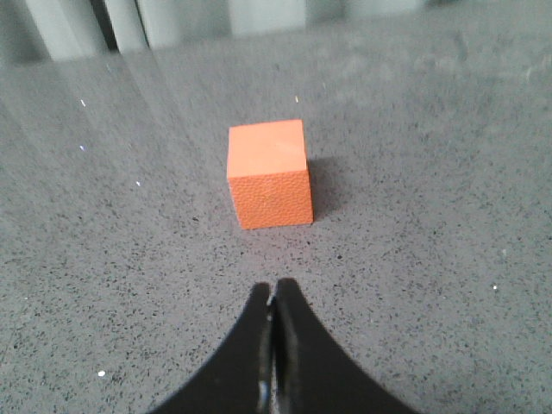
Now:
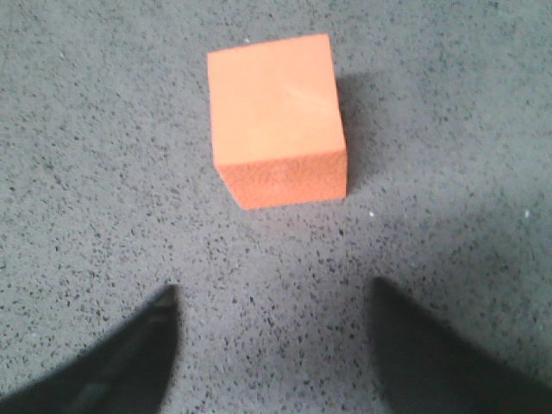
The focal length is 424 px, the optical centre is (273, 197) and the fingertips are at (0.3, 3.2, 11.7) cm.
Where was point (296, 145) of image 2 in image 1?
[277, 167]
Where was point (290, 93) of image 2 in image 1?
[276, 144]
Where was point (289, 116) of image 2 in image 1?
[275, 154]
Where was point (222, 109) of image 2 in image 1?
[235, 151]
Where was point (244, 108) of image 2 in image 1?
[248, 151]
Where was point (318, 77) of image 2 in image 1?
[294, 137]
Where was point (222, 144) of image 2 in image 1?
[233, 167]
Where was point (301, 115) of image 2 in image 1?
[282, 153]
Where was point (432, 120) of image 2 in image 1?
[373, 182]
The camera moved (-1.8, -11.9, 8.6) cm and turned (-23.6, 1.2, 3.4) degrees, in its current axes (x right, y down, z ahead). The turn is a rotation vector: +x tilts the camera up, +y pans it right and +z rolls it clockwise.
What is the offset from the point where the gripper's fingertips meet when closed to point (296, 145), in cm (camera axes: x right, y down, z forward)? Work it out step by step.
In image 1: (277, 167)
Lens distortion: small
Corrected for the turn = (277, 167) rotated by (23.6, -1.2, -3.4) degrees = (260, -25)
Parallax in y = -25 − 145 = -170 px
Pixels from centre = -25 − 197 = -222 px
Depth = (focal length × move down − pixels from centre × move ahead) ÷ parallax = (424 × (-11.9) − (-222) × 8.6) ÷ (-170) = (-5045.6 − (-1909.2)) ÷ (-170) = -3136.4 ÷ (-170) = 18.4 cm
Right of the camera = (x − centre x) × depth ÷ focal length = (296 − 273) × 18.4 ÷ 424 = 1.0 cm
Down from the camera = (y − centre y) × depth ÷ focal length = (145 − 197) × 18.4 ÷ 424 = -2.3 cm
Offset = (right, down, depth) − fingertips = (1.0, -2.3, 18.4) − (0.3, 3.2, 11.7) = (0.7, -5.5, 6.7) cm
Would closing now pinch that exact spot? no
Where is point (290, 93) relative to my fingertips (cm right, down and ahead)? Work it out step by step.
In image 1: (276, 144)
Lens distortion: small
Corrected for the turn = (276, 144) rotated by (23.6, -1.2, -3.4) degrees = (257, -55)
Parallax in y = -55 − 93 = -148 px
Pixels from centre = -55 − 197 = -252 px
Depth = (focal length × move down − pixels from centre × move ahead) ÷ parallax = (424 × (-11.9) − (-252) × 8.6) ÷ (-148) = (-5045.6 − (-2167.2)) ÷ (-148) = -2878.4 ÷ (-148) = 19.4 cm
Right of the camera = (x − centre x) × depth ÷ focal length = (290 − 273) × 19.4 ÷ 424 = 0.8 cm
Down from the camera = (y − centre y) × depth ÷ focal length = (93 − 197) × 19.4 ÷ 424 = -4.8 cm
Offset = (right, down, depth) − fingertips = (0.8, -4.8, 19.4) − (0.3, 3.2, 11.7) = (0.5, -8.0, 7.7) cm
Would closing now pinch that exact spot? no
